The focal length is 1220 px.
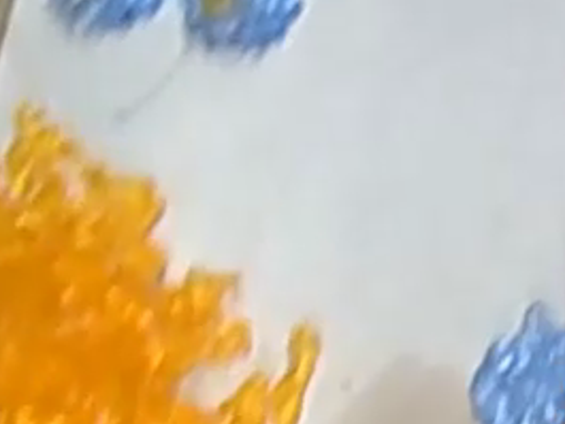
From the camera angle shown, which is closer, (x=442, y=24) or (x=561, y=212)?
(x=561, y=212)

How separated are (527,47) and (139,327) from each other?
121 millimetres

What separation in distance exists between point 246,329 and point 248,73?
0.071 meters

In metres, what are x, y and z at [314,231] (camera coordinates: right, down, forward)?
(0.008, 0.005, 0.296)

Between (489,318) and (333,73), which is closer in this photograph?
(489,318)

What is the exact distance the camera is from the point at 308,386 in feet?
0.903

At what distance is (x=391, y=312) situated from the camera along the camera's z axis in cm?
28.2

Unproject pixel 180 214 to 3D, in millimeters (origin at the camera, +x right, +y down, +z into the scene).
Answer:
(-24, 1, 300)

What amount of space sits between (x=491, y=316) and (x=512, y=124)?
5.3 cm

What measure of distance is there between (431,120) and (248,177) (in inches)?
1.87

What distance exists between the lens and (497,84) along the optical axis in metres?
0.307

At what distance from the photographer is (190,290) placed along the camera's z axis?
0.951 feet

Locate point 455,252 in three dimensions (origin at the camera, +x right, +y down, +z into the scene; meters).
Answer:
(0.041, 0.009, 0.287)

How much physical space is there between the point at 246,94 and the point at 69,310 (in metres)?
0.073

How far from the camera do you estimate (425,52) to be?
31.6cm

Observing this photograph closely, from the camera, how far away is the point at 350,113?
1.018 feet

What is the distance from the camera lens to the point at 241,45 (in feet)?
1.049

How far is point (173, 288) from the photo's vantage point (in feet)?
0.950

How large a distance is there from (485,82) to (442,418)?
90 mm

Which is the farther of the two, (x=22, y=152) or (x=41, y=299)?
(x=22, y=152)

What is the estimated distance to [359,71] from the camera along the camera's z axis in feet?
1.037
